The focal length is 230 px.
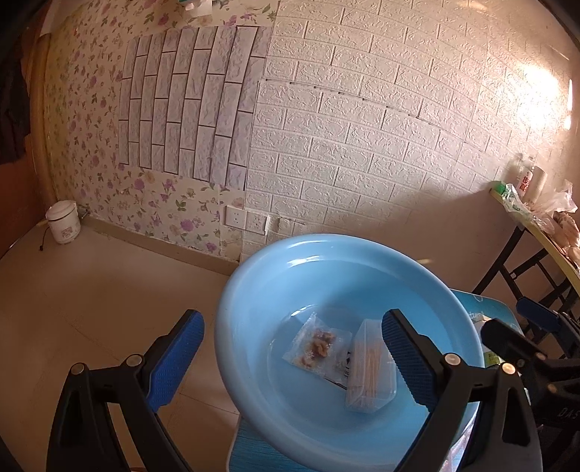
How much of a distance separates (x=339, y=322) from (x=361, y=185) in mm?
568

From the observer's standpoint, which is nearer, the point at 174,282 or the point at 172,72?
the point at 172,72

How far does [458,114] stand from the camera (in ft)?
1.711

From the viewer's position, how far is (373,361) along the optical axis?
0.183 metres

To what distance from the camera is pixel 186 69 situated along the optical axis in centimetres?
59.2

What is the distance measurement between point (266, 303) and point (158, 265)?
3.446ft

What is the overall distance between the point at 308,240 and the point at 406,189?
60.7cm

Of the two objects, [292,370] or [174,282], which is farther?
[174,282]

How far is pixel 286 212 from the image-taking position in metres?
0.840

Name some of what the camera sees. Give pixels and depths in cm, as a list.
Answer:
- light blue basin (256, 277): 20.7 cm

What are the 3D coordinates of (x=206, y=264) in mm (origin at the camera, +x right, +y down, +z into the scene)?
(-399, 132, 1050)

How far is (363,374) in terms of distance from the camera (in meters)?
0.174

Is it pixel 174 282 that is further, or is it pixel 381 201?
pixel 174 282

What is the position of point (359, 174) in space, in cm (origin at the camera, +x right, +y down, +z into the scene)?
(22.7, -20.3, 71.5)

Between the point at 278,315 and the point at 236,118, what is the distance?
26.30 inches

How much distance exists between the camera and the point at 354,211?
0.786 meters

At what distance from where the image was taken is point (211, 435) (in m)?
0.541

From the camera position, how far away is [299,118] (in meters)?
0.653
